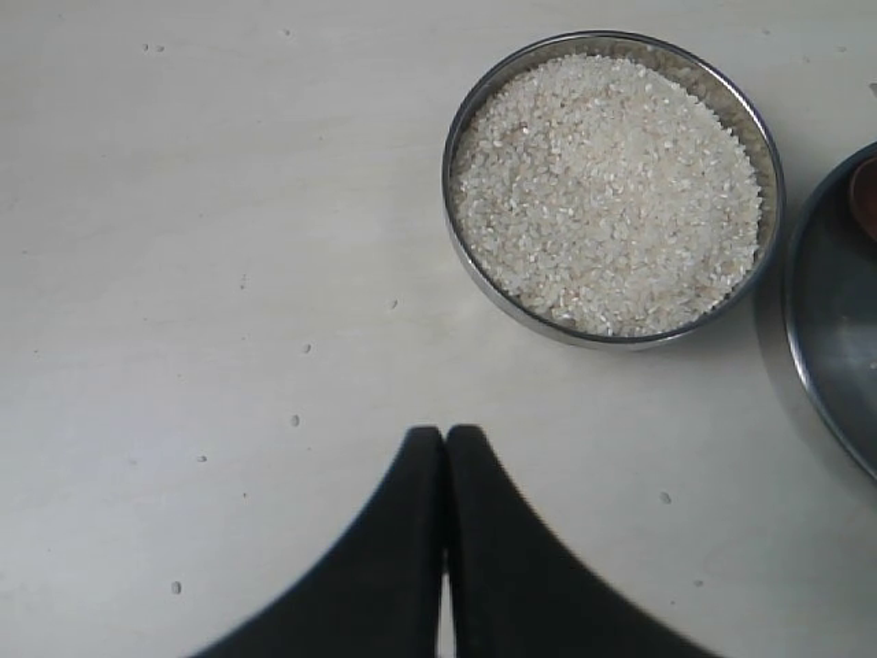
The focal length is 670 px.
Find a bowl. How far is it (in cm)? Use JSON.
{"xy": [677, 65], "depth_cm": 29.5}
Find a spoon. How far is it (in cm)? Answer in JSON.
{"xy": [863, 184], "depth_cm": 33.1}
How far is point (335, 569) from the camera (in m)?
0.073
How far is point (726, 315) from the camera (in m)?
0.326
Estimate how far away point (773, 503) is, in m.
0.301
